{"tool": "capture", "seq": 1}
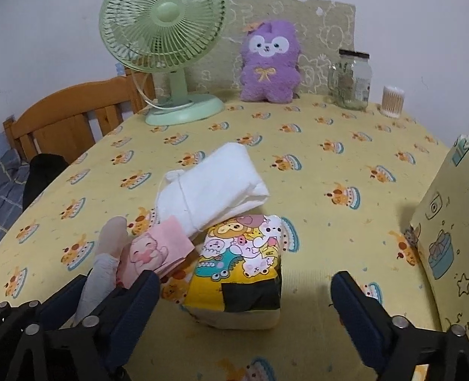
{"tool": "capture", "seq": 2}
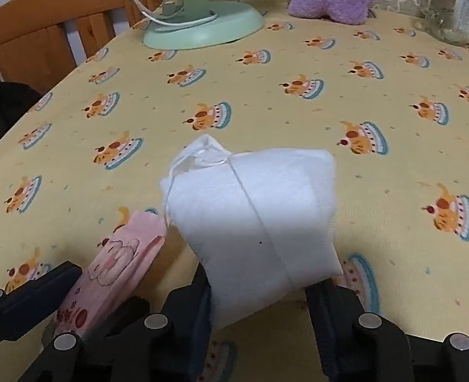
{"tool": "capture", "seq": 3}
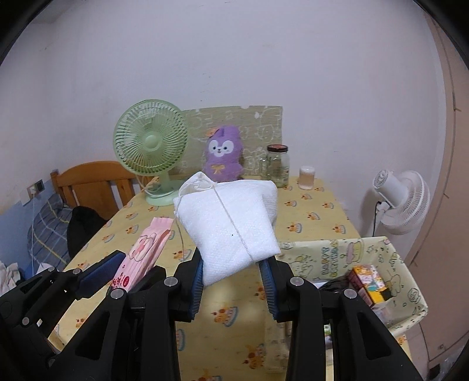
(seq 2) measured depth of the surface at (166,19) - 365 mm.
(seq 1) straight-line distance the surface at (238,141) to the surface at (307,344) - 273 mm.
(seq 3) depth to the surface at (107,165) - 730 mm.
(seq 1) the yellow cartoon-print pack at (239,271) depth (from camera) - 124 mm.
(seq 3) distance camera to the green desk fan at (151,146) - 416 mm.
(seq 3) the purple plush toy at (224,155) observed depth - 597 mm.
